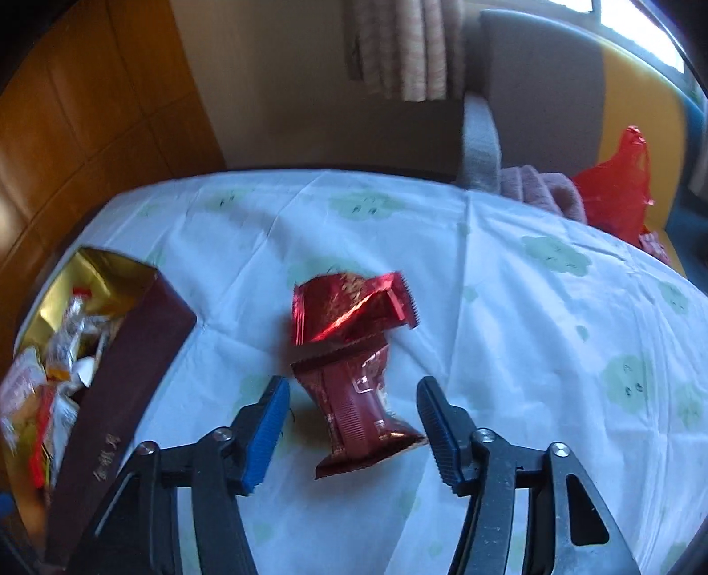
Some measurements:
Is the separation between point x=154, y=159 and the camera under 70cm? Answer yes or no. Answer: no
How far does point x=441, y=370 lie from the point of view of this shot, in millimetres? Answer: approximately 144mm
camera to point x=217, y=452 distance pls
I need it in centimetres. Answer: approximately 6.0cm
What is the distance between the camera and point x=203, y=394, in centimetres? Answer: approximately 14.8cm
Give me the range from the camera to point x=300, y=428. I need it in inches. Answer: approximately 5.2in
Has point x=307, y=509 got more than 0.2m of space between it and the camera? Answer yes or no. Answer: no
